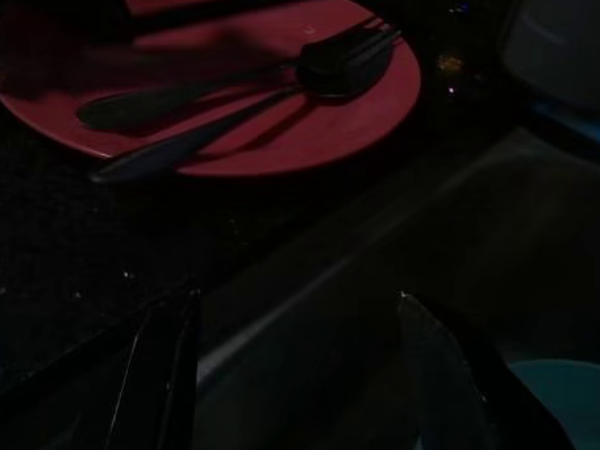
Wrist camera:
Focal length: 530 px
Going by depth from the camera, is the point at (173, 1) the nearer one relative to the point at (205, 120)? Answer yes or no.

No.

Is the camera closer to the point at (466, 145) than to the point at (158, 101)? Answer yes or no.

No.

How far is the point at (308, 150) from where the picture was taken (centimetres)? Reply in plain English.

23.1 centimetres from the camera.

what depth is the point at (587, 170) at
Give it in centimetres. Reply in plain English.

The point at (587, 170) sits about 33.3 centimetres away.

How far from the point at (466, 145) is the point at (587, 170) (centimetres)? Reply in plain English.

About 8.3 centimetres.

